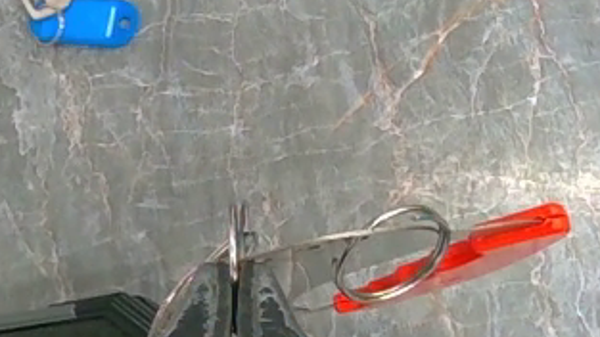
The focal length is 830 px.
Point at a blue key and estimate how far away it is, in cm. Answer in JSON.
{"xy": [100, 20], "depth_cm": 34.8}
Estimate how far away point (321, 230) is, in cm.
32.2
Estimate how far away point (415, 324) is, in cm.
31.0
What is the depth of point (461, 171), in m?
0.319
